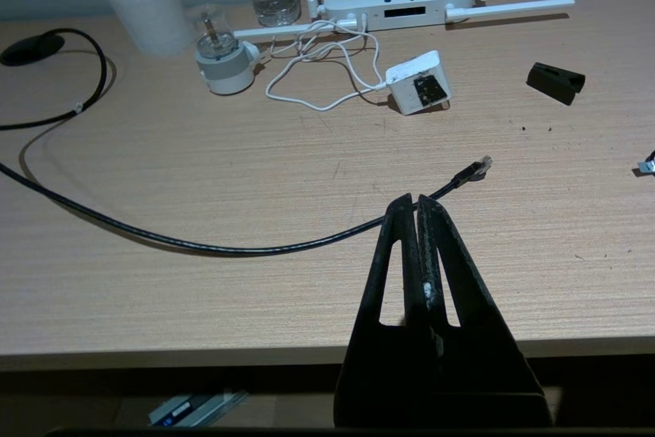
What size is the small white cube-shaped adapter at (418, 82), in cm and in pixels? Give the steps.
Actual span ≈ 5.8 cm
Edge pixels: (391, 93), (444, 73)
Span in pixels = √((444 − 391)² + (93 − 73)²) = 57 px
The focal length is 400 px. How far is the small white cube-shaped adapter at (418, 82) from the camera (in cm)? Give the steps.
Distance = focal length × actual span / span in pixels = 400 × 5.8 / 57 = 40.7 cm
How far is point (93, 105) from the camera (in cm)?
50.2
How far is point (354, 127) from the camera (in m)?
0.43
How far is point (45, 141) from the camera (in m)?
0.47
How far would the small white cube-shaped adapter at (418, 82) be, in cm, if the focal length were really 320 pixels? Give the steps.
Distance = focal length × actual span / span in pixels = 320 × 5.8 / 57 = 32.6 cm
